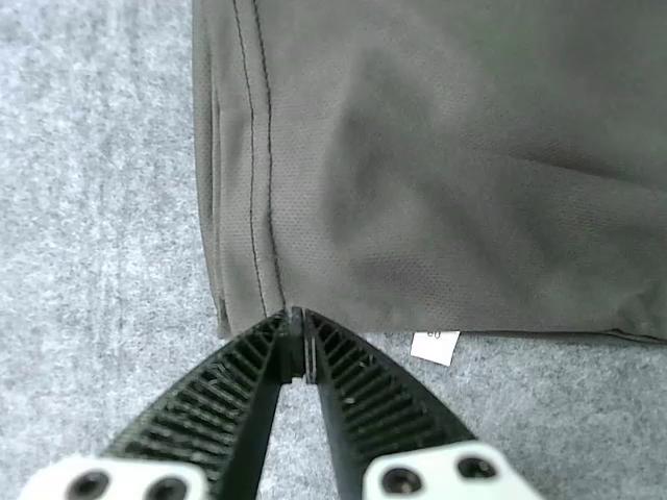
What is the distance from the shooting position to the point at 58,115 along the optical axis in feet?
0.546

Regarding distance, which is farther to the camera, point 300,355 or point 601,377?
point 601,377

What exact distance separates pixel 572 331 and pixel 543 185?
2.03 inches

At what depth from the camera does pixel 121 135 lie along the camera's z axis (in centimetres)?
16.6

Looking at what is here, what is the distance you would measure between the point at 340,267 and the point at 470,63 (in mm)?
78

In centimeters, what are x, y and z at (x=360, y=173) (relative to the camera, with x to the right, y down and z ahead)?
(1.3, -2.3, 15.5)

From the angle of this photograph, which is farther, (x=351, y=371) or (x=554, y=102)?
(x=554, y=102)

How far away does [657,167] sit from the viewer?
0.508ft

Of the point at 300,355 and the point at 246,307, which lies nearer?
the point at 300,355

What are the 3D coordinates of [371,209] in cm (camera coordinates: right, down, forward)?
(1.7, -1.1, 15.7)

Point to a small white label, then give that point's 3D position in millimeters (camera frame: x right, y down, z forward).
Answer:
(435, 347), at (41, 37, 169)

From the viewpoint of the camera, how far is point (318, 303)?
15.8 centimetres

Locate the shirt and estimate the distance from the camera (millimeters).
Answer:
(438, 177), 157 millimeters

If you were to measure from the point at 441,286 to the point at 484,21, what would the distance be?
0.288ft

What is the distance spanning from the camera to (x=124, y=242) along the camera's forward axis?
170 mm

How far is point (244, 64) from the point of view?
159mm

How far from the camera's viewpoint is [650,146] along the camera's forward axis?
0.507 ft

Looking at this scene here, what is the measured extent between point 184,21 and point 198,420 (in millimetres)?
133

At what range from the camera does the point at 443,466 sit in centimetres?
7.3
